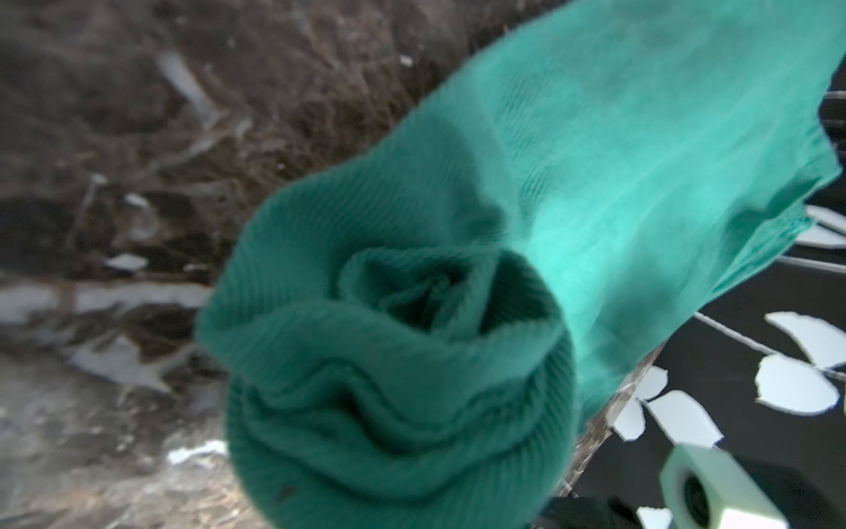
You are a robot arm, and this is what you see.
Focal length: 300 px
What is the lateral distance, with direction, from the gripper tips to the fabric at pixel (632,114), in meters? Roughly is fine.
Best guess: 0.07 meters to the right.
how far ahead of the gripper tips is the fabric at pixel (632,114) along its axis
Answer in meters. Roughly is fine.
0.04 meters from the fingertips.
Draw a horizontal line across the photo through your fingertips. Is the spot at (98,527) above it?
No.
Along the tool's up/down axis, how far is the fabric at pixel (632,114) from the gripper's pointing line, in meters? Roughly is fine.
The fabric at pixel (632,114) is 0.08 meters up.
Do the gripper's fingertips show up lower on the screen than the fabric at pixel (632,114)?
Yes.
